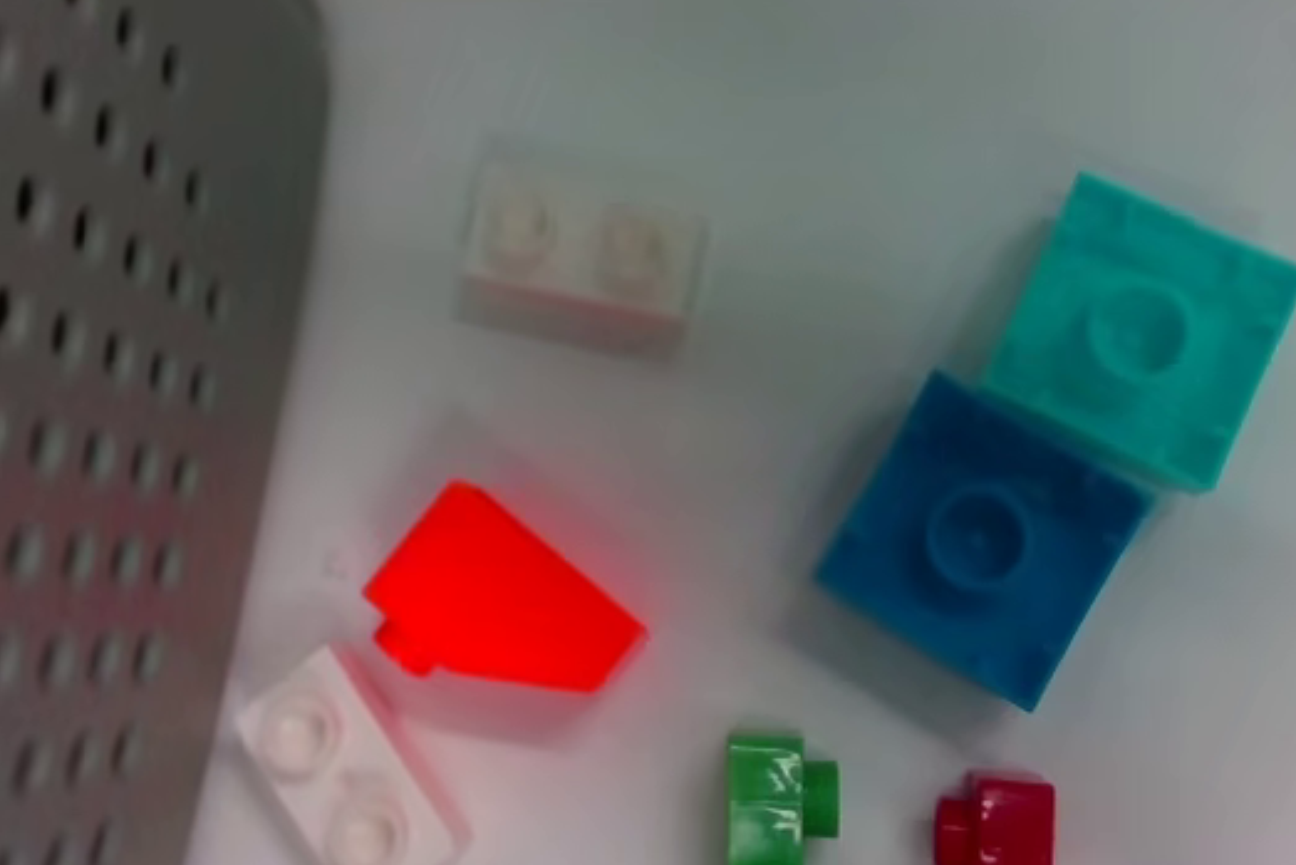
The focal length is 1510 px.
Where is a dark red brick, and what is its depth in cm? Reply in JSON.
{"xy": [997, 831], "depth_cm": 18.5}
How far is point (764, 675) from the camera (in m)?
0.202
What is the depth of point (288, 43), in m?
0.194
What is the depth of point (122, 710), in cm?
16.7
